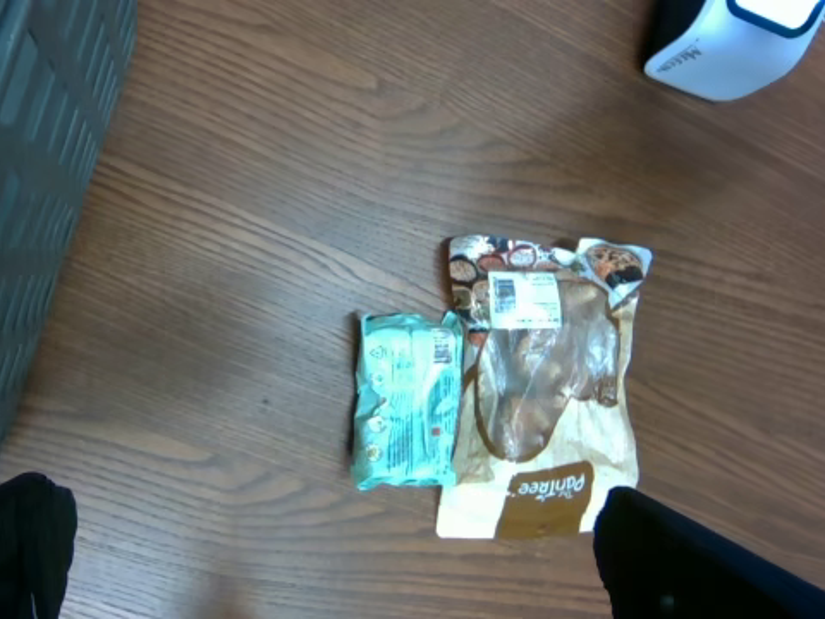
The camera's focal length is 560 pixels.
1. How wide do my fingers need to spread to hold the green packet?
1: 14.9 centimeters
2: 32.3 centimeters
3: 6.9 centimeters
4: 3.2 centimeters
3
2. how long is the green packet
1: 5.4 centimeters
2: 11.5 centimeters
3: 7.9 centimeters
2
